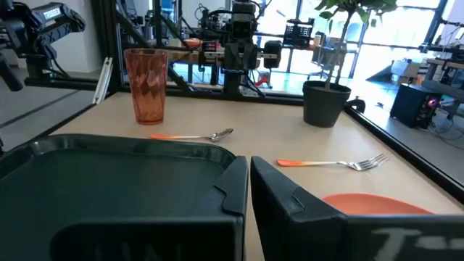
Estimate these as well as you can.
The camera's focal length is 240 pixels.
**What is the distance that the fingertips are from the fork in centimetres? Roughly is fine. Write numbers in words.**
Forty-one centimetres

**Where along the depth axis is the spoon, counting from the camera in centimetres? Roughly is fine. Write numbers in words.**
Fifty centimetres

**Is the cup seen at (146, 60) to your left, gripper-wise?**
Yep

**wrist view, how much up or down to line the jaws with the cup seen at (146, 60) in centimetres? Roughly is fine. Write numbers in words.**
Up two centimetres

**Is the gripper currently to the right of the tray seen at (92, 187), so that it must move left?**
Yep

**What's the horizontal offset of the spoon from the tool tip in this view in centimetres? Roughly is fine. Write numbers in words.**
Left four centimetres

